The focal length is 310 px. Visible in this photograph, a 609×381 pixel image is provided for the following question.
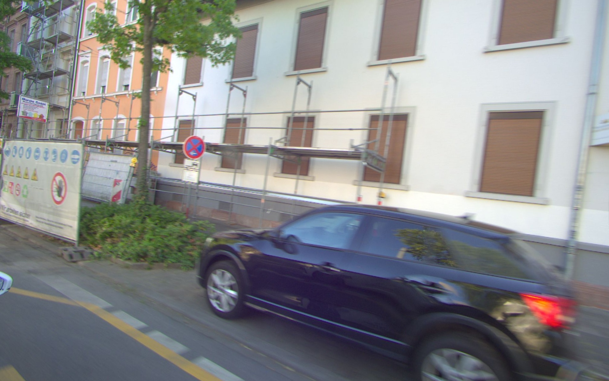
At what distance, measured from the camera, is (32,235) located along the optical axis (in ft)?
22.3

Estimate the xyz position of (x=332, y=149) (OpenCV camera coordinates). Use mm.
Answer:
(630, -1125, 7386)

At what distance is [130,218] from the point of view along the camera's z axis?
6373 mm

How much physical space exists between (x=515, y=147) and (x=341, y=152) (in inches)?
148

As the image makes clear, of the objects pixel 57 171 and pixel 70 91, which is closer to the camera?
pixel 57 171

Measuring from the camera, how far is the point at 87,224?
247 inches

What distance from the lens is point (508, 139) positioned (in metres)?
6.90

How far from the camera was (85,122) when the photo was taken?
17.6 meters

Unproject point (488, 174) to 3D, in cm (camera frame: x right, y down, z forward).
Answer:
(411, -53, 705)

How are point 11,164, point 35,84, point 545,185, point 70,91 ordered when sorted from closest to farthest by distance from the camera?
point 545,185 < point 11,164 < point 70,91 < point 35,84

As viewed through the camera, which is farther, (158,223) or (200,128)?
(200,128)

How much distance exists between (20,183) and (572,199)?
1150 centimetres

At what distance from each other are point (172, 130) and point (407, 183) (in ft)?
33.2

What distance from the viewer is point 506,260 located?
2424 millimetres

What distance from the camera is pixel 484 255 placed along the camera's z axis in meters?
2.42

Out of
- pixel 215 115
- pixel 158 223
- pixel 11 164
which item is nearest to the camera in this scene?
pixel 158 223

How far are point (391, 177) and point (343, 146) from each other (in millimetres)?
1655

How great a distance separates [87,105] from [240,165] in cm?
1251

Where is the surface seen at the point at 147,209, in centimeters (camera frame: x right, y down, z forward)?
(-343, 22, 675)

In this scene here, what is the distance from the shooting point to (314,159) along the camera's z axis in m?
9.45

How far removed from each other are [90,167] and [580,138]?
1557 cm

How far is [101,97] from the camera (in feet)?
46.9

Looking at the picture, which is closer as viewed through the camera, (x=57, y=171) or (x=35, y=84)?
(x=57, y=171)
